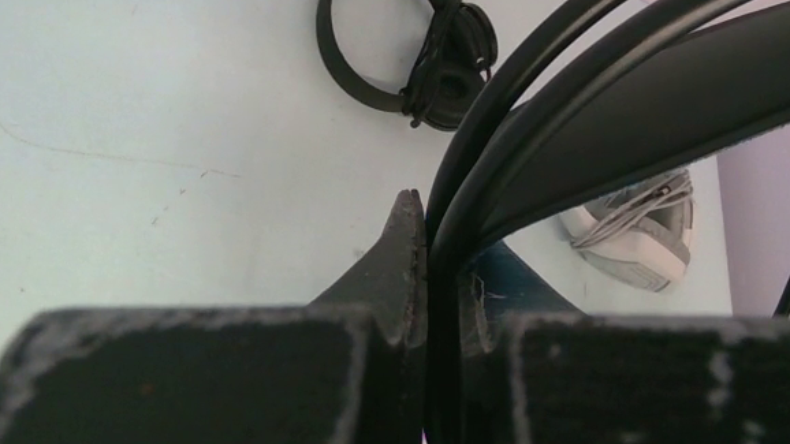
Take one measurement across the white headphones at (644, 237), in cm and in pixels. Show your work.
Real size ≈ 13.0 cm
Endpoints: (586, 260), (692, 219)
Apparent size = √((692 - 586)² + (260 - 219)²) = 114 px
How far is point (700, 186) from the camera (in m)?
0.853
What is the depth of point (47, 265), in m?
0.348
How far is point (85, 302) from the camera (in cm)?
35.6
